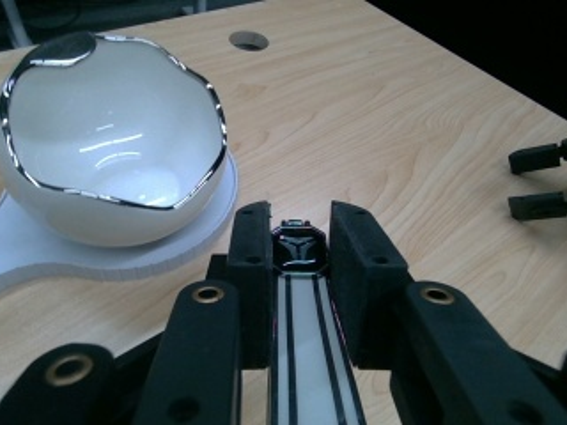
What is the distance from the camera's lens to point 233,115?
37.9cm

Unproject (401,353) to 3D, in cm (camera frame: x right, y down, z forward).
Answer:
(2.3, 2.7, 7.5)

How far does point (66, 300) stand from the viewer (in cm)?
23.6

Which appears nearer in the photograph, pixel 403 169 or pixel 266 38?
pixel 403 169

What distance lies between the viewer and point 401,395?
0.241 feet

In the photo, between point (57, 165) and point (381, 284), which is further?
point (57, 165)

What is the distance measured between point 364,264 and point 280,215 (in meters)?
0.235

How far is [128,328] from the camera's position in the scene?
0.233 m

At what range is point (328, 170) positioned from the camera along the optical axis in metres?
0.354

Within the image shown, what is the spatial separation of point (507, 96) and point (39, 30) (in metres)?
1.777

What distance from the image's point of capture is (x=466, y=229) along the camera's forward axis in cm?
33.7

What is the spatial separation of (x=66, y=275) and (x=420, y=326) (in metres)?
0.245

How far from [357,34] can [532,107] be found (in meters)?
0.241

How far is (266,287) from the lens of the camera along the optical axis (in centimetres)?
7.9

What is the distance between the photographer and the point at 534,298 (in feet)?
0.998

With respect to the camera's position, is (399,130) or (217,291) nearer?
(217,291)

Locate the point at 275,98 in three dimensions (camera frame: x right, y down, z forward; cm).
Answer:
(-0.9, -12.2, 41.1)

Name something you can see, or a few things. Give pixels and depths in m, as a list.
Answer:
- flat white stand (0, 257): 0.231 m
- white egg-shaped bowl (110, 144): 0.279 m
